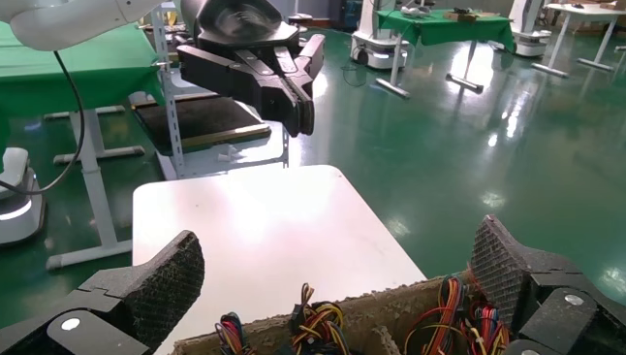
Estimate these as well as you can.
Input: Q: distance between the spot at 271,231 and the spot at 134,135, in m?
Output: It comes to 1.971 metres.
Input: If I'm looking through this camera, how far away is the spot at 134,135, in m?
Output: Looks like 2.569 metres.
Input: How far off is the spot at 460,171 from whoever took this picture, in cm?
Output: Looks like 240.2 centimetres.
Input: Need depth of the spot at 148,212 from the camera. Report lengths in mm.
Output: Around 970 millimetres.
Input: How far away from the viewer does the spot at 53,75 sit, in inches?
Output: About 47.8 inches.
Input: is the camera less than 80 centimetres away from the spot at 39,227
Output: No
